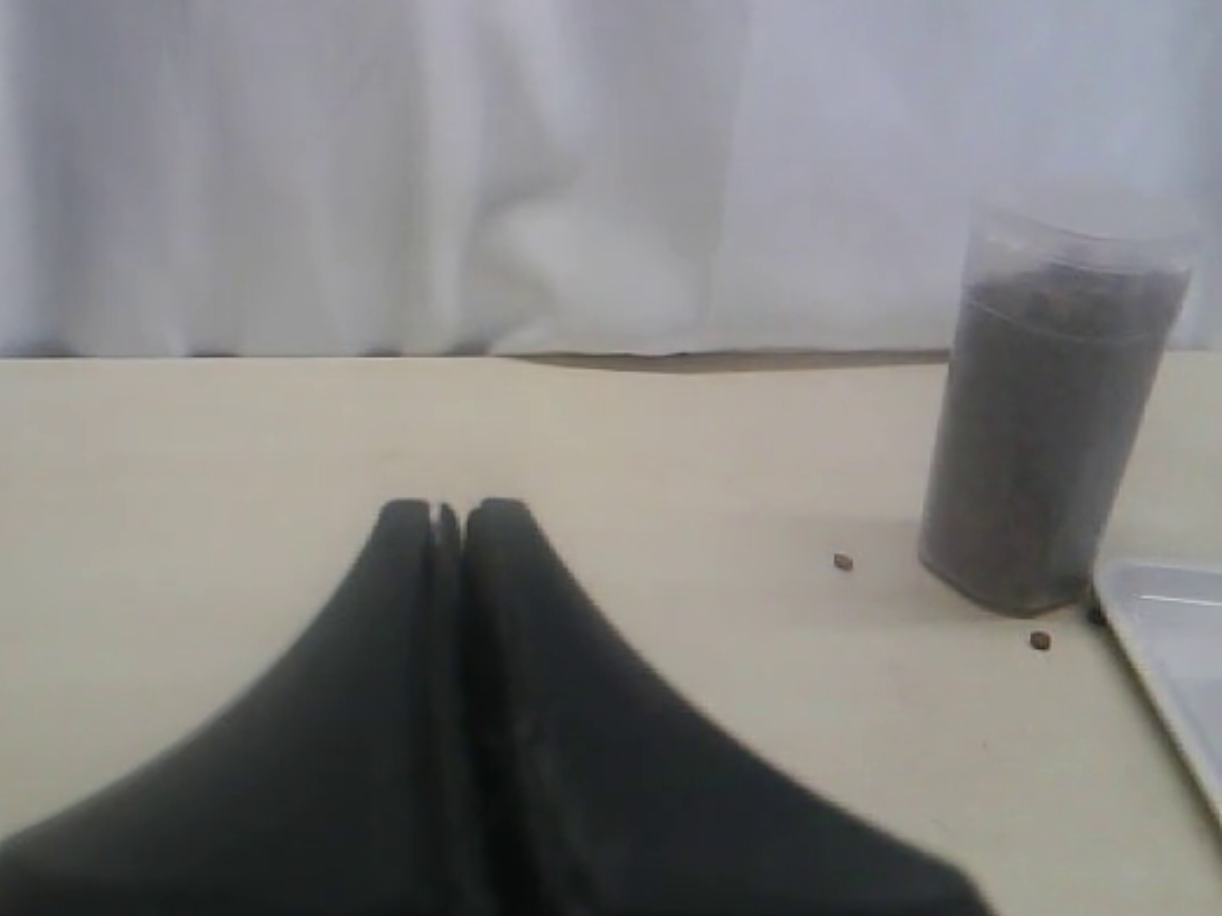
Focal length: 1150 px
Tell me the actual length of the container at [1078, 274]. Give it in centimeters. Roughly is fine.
18 cm

